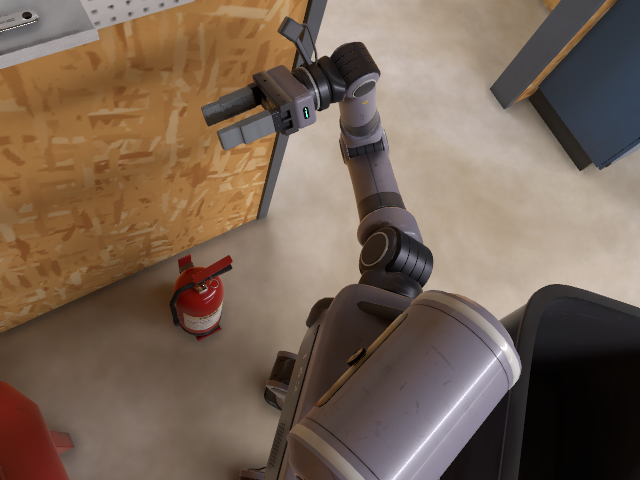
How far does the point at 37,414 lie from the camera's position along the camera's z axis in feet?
4.354

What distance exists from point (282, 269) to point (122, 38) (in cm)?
125.9

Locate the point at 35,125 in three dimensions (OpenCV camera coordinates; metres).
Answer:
(-0.510, -0.205, 1.008)

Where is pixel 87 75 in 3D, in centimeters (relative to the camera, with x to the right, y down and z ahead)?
(-39.8, -28.1, 96.2)

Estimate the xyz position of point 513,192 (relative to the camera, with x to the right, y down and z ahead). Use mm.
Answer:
(829, -203, 2411)

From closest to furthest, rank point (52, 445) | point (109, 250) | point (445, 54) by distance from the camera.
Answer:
point (52, 445), point (109, 250), point (445, 54)

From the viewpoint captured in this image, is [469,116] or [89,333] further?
[469,116]

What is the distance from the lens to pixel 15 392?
4.329ft

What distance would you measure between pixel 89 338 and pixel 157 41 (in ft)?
4.020

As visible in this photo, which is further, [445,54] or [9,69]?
[445,54]

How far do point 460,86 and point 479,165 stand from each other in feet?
1.310

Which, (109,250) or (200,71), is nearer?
(200,71)

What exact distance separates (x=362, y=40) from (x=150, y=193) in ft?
4.753

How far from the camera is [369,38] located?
2.543 meters

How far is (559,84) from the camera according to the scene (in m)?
2.402

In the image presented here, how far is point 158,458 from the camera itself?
1795 mm

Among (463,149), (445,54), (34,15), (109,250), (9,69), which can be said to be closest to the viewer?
(34,15)

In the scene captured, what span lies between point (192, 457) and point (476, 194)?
1.501 metres

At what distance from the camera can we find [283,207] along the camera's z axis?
7.143ft

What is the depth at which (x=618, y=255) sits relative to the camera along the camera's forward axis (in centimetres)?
240.6

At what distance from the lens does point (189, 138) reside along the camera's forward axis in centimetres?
133.4

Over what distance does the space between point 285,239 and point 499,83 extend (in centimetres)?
122.1

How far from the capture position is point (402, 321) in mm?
572
